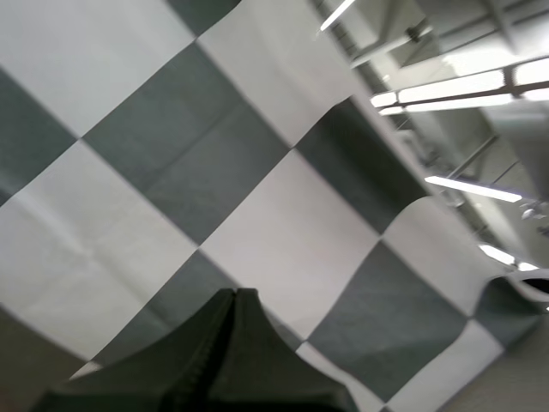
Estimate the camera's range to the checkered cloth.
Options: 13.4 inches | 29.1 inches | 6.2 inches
13.4 inches

